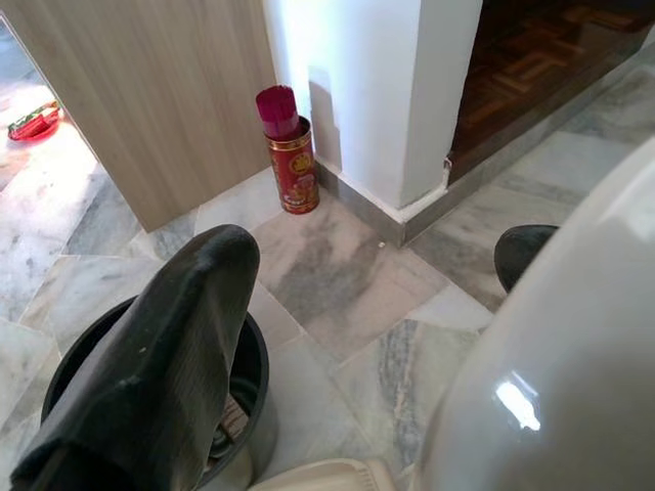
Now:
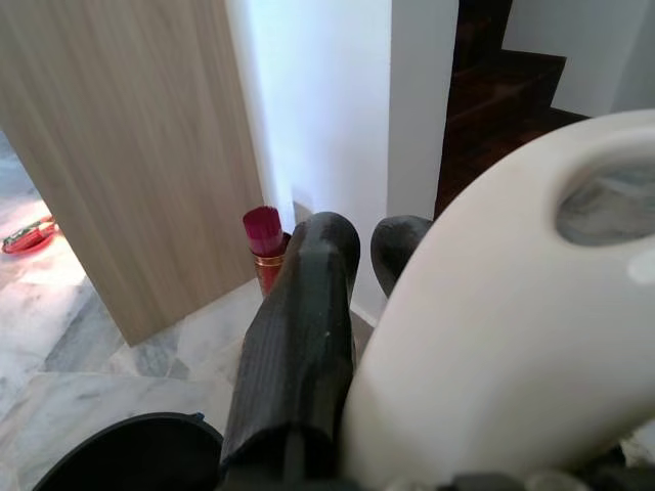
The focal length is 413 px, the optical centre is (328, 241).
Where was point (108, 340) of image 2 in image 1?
[125, 226]
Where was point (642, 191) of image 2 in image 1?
out of view
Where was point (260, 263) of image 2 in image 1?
[274, 147]
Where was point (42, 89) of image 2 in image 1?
out of view
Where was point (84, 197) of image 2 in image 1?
[85, 71]
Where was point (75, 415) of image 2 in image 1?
[101, 293]
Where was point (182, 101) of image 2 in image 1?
out of view
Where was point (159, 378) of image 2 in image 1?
hidden
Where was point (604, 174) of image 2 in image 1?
out of view
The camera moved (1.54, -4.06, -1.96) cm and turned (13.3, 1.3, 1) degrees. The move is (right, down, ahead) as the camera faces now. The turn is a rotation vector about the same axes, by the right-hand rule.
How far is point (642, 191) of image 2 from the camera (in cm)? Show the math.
In image 1: out of view, so can't triangulate
Estimated depth: about 7.5 cm
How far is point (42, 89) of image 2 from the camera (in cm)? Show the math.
In image 1: out of view, so can't triangulate
Estimated depth: about 73.1 cm
